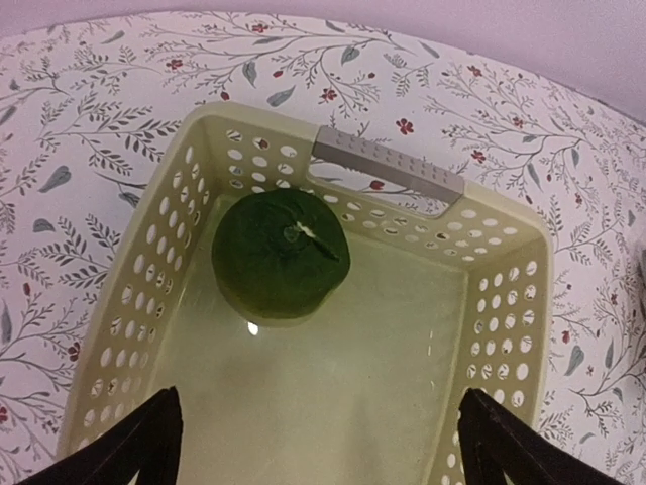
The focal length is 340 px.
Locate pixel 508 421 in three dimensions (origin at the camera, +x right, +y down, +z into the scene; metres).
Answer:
(0.047, 0.046, 0.069)

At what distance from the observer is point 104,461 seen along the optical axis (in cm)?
5.3

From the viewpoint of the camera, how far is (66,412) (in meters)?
0.102

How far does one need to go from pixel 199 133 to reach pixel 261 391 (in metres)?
0.150

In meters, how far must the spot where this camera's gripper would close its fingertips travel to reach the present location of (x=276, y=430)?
0.115

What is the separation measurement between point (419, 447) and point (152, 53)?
15.43 inches

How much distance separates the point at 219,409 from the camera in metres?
0.183

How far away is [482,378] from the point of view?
0.181 meters

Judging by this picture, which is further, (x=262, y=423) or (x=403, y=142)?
(x=403, y=142)

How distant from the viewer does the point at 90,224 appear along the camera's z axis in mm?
208

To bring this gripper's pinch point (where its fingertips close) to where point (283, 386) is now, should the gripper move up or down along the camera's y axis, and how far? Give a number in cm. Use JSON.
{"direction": "down", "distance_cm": 3.8}

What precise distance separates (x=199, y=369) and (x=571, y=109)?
0.506m

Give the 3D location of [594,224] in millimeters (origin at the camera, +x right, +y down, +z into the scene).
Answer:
(296, -14, 291)

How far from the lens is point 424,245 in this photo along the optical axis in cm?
22.1

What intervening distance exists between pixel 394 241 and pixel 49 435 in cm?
27.5

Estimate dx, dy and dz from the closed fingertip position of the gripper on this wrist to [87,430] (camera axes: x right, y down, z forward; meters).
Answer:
(-0.103, 0.033, 0.018)

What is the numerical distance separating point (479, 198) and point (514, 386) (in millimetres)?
103

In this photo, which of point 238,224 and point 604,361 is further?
point 604,361

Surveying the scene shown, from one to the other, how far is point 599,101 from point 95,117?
0.663m

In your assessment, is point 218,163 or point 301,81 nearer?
point 218,163

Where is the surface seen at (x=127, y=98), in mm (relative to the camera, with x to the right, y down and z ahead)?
(-164, -119, 247)

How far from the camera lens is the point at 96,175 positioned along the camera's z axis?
0.220m

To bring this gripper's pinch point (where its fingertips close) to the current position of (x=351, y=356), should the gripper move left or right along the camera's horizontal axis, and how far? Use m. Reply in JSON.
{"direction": "right", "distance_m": 0.020}

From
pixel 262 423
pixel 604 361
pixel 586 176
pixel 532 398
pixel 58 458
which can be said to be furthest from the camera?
pixel 586 176

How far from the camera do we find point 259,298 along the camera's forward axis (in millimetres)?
163

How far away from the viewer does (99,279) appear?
198 mm

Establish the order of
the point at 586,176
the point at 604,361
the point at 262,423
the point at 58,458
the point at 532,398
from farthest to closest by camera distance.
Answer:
the point at 586,176, the point at 604,361, the point at 262,423, the point at 532,398, the point at 58,458
